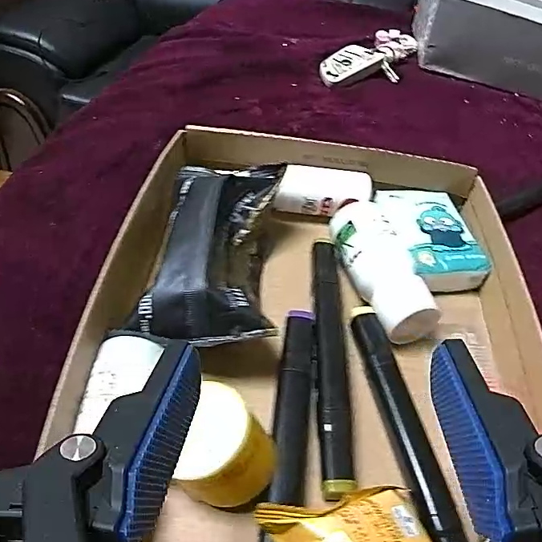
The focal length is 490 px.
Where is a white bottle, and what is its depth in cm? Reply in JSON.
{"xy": [373, 251], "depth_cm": 25.0}
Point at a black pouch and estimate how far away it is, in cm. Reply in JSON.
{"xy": [204, 294], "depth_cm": 20.0}
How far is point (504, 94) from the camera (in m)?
0.532
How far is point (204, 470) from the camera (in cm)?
14.1
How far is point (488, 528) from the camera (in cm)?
6.8
